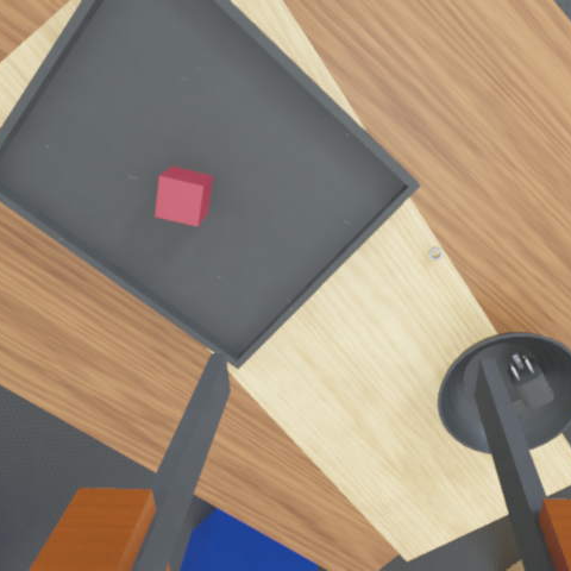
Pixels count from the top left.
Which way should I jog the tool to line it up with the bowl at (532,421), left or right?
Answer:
Looks like right.
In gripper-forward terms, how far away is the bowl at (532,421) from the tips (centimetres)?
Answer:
24.0 centimetres.
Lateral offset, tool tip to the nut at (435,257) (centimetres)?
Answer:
Estimate: 6.1 centimetres to the right.
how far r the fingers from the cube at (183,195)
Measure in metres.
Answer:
Around 0.253 metres to the cube at (183,195).
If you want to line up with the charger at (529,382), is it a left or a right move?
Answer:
Pretty sure it's right.
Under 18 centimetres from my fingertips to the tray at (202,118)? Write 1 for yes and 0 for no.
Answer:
0
